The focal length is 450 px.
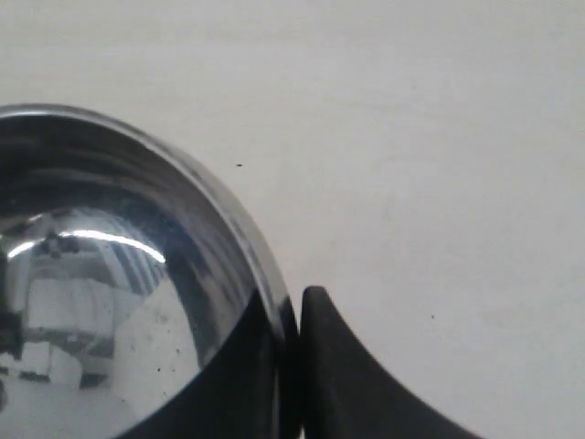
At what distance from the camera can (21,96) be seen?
216mm

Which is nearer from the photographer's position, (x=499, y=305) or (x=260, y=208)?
(x=499, y=305)

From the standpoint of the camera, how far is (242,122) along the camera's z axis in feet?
0.636

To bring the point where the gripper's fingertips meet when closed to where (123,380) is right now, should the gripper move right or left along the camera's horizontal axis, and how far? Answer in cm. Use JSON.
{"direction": "left", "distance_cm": 5.0}

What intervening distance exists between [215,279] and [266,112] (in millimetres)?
83

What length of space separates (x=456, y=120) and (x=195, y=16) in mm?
123

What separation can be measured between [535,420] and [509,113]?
111 mm

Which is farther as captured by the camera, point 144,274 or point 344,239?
point 344,239

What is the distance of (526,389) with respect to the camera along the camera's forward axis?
6.35 inches

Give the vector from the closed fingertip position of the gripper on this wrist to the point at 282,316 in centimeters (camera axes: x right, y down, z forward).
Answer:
(-0.1, -0.6, -2.0)

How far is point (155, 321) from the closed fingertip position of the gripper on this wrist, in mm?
45

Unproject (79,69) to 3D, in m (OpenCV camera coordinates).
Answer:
(-0.099, -0.061, 0.212)

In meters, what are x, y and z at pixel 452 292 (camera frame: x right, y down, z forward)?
(0.061, 0.034, 0.170)

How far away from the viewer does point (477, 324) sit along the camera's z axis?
16.7 centimetres

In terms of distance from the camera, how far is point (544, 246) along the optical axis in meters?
0.166

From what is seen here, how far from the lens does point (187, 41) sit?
20.4 cm

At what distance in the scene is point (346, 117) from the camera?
18.6 centimetres

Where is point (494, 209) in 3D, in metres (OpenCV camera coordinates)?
(0.077, 0.003, 0.171)

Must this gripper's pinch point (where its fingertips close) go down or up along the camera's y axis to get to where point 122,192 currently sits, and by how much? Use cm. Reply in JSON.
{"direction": "up", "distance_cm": 3.5}

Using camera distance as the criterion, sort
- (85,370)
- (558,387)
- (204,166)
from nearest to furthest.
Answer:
1. (85,370)
2. (558,387)
3. (204,166)

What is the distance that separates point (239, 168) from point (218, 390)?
12.7cm

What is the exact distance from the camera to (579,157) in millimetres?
168

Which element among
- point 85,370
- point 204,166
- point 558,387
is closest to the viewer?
point 85,370

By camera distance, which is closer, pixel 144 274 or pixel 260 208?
pixel 144 274

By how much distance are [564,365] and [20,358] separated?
0.593 feet

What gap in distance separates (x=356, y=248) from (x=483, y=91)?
0.259 feet

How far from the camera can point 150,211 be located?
0.142m
